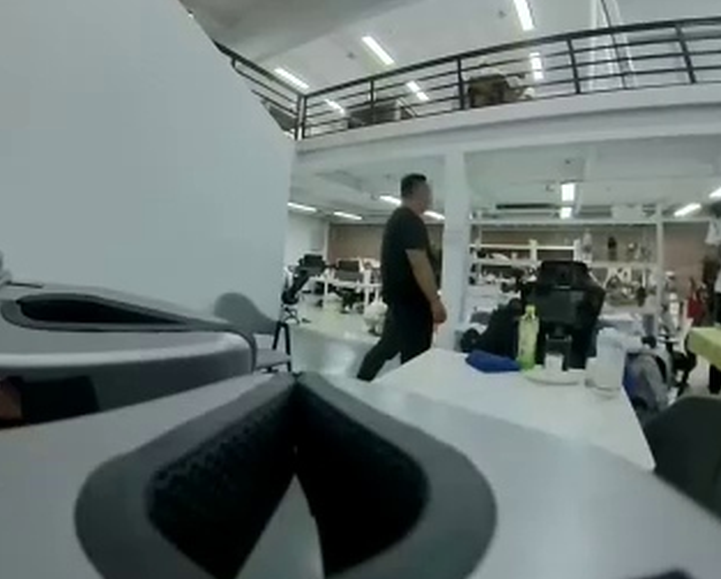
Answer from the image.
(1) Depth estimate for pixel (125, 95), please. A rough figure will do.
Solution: 1.38 m
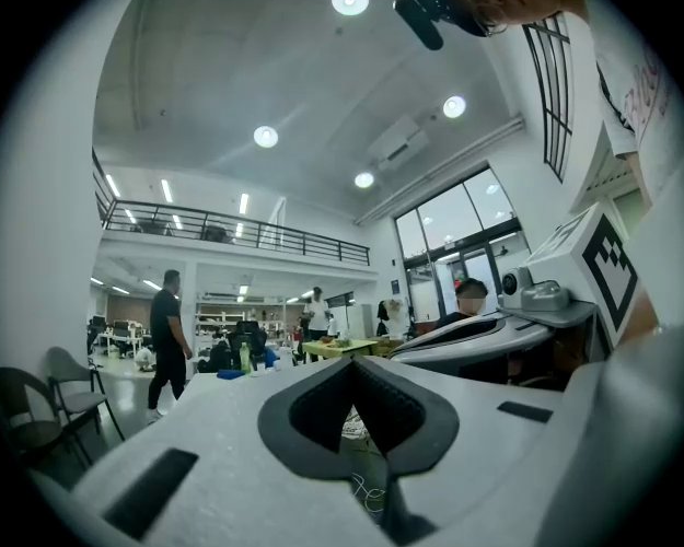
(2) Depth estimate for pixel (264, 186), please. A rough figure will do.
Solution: 4.49 m
